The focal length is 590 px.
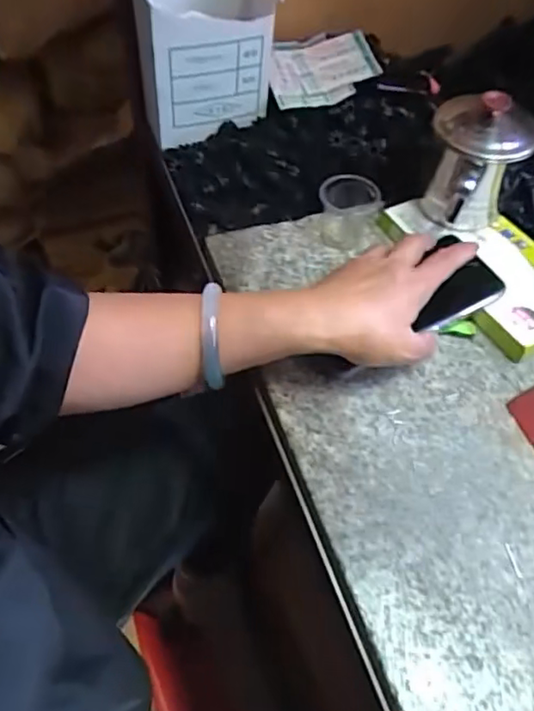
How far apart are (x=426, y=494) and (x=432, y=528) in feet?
0.08

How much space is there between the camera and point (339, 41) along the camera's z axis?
2.094 feet

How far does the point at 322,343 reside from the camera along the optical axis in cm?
37.8

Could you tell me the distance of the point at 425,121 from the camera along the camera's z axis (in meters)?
0.63

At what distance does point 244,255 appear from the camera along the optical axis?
0.52 m

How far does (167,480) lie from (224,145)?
0.34m

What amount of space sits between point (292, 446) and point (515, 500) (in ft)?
0.50

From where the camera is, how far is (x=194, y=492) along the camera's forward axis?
54.0cm

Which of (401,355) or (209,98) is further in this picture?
(209,98)

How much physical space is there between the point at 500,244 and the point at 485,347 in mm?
108

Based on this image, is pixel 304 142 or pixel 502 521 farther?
pixel 304 142

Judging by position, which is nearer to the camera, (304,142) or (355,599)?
(355,599)

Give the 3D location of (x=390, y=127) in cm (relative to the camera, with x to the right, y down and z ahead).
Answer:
(12.8, -23.7, 61.4)

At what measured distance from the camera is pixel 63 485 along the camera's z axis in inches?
20.73

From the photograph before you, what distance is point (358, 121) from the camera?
61.8cm

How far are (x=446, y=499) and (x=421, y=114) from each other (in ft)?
1.39

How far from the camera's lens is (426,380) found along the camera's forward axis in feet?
1.47

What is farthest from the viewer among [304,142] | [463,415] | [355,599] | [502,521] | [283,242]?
[304,142]

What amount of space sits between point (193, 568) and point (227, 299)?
25.54 inches

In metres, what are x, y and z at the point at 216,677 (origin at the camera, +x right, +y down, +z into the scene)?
(-0.082, 0.524, 0.945)

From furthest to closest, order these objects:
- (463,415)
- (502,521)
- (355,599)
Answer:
(463,415) → (502,521) → (355,599)

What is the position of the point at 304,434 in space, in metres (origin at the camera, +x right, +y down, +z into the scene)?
(0.027, 0.056, 0.413)

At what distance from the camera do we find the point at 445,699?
32.1 centimetres
